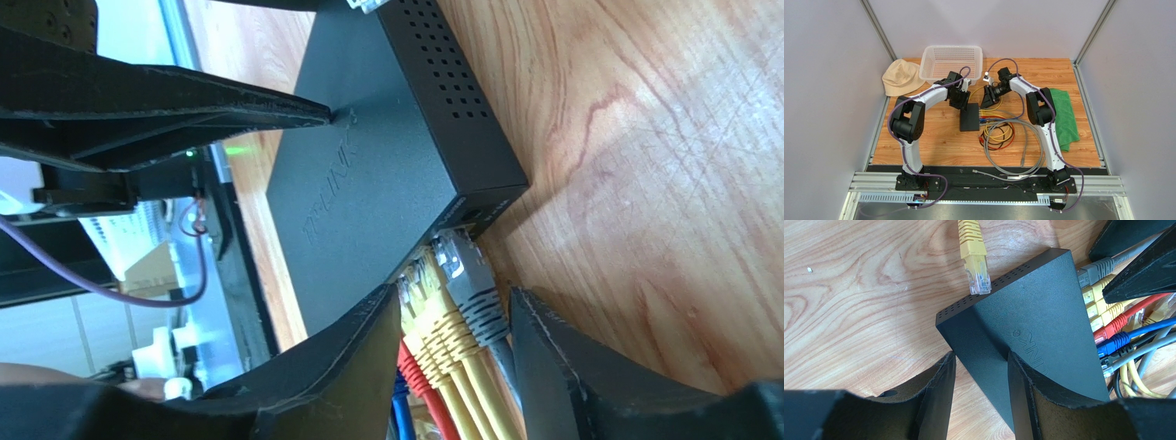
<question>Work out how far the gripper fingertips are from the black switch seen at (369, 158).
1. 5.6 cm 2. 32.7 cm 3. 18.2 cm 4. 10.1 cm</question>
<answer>1.</answer>
